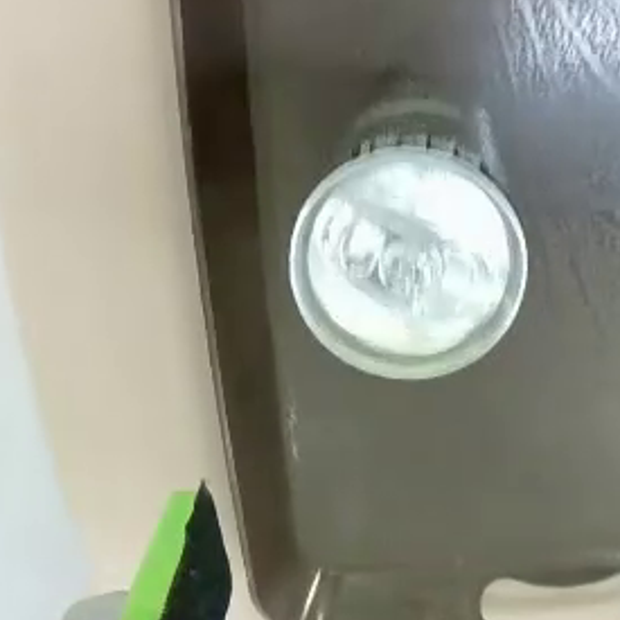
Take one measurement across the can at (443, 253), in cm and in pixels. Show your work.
Actual size ≈ 5.0 cm
Endpoints: (315, 189), (521, 292)
Apparent size = √((521 − 315)² + (292 − 189)²) = 230 px
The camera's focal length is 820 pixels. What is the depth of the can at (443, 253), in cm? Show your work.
Distance from the camera = focal length × actual size ÷ apparent size = 820 × 5.0 ÷ 230 = 17.8 cm
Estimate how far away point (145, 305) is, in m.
0.31
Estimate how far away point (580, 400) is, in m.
0.32
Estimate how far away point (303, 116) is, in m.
0.28
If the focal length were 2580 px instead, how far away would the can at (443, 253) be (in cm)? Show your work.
Distance from the camera = focal length × actual size ÷ apparent size = 2580 × 5.0 ÷ 230 = 56.1 cm
